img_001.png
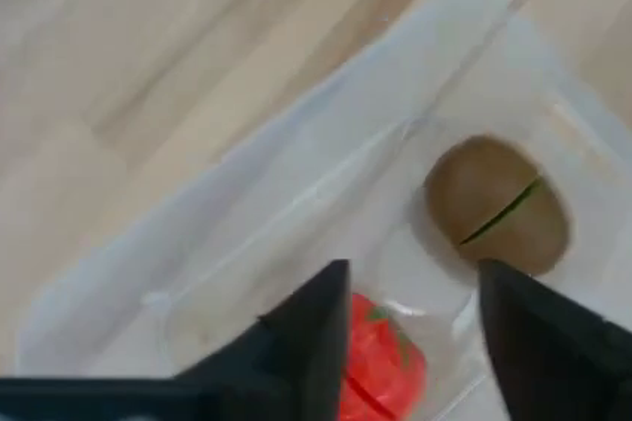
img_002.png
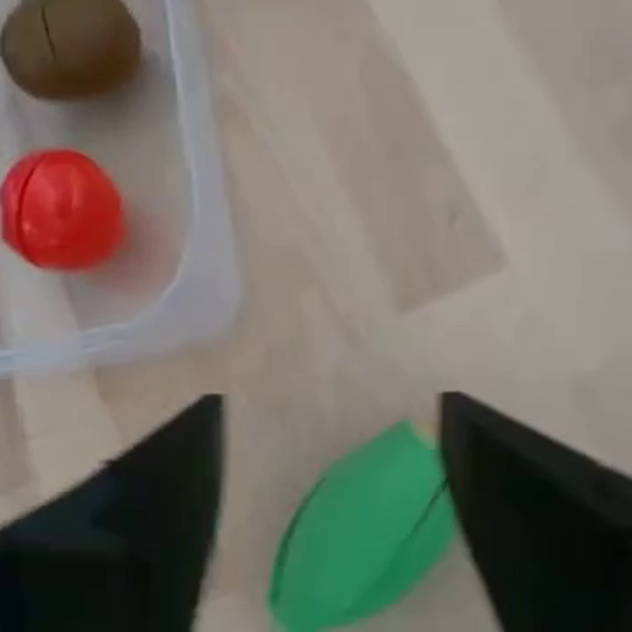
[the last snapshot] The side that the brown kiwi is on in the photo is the left.
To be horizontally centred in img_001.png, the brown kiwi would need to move left.
